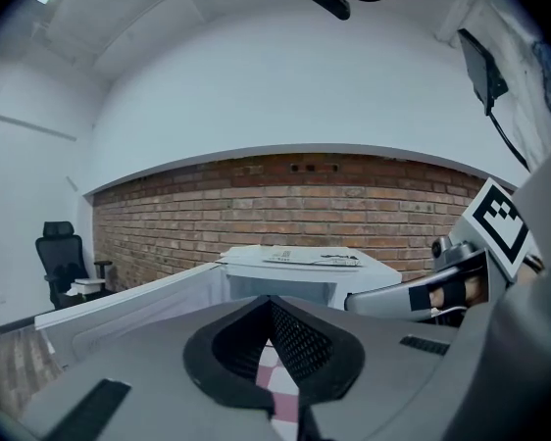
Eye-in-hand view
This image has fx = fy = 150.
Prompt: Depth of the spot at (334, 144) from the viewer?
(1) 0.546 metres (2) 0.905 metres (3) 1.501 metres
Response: 1

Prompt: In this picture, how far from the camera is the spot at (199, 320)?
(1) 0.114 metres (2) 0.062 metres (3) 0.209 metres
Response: 2

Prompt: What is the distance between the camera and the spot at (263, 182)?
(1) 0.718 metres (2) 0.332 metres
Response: 1

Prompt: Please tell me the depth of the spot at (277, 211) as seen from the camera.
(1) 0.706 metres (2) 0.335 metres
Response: 1

